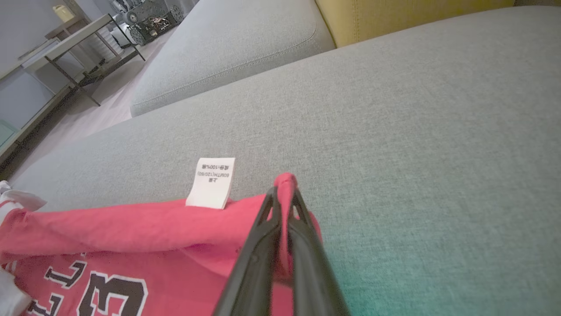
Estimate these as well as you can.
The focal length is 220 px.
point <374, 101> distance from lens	208 millimetres.
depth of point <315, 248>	67 millimetres.
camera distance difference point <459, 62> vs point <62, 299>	29 millimetres.
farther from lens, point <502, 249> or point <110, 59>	Point <110, 59>.
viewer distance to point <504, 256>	112 millimetres.
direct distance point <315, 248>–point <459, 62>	259 millimetres.
